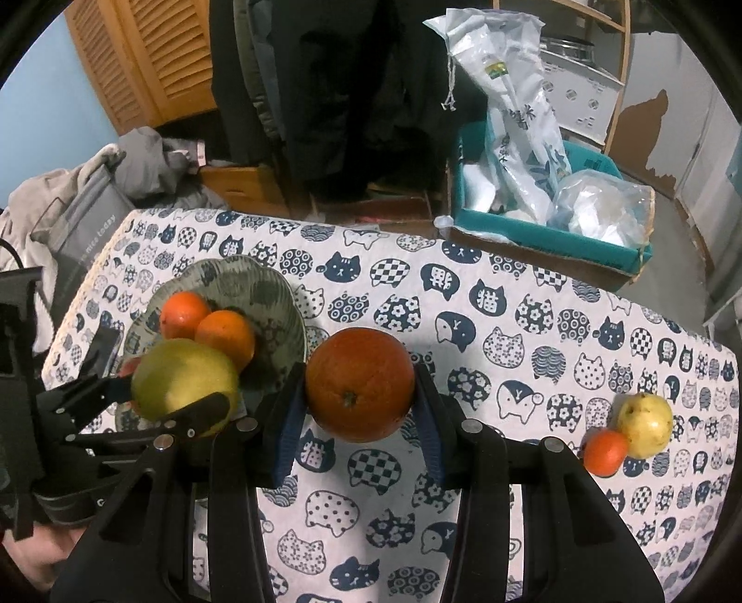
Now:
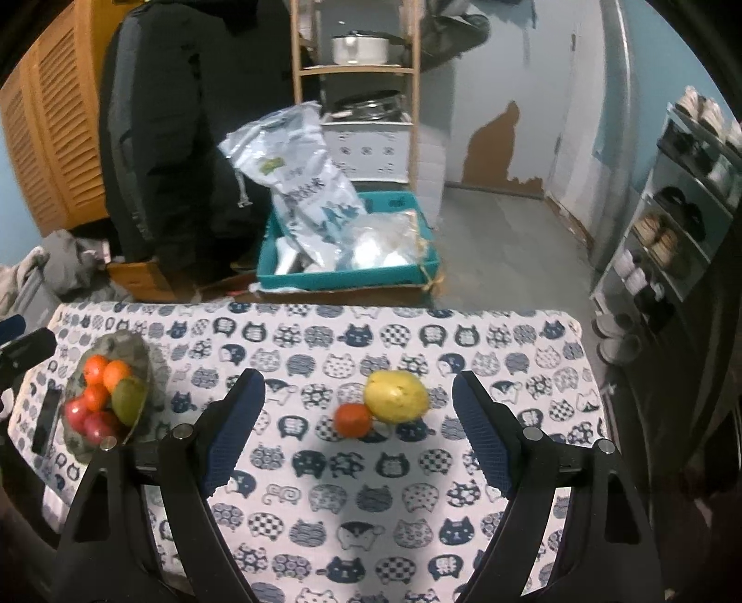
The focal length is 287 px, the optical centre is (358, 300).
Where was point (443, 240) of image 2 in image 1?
hidden
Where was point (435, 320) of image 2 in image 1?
[670, 333]
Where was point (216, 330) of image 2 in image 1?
[427, 285]
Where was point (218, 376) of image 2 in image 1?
[435, 368]
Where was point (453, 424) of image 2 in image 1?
[661, 459]
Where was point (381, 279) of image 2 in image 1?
[598, 254]
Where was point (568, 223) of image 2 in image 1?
[692, 235]
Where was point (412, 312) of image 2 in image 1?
[654, 317]
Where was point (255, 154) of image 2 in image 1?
[477, 48]
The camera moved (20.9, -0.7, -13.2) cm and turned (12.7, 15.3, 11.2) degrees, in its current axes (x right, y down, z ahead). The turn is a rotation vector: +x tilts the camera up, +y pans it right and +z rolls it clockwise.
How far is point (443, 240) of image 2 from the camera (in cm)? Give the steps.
Same point in image 1: hidden, so can't triangulate
Depth ≈ 118.7 cm
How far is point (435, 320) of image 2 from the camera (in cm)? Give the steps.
Same point in image 1: (670, 333)
Lens distortion: too large to triangulate
Depth ≈ 40.0 cm
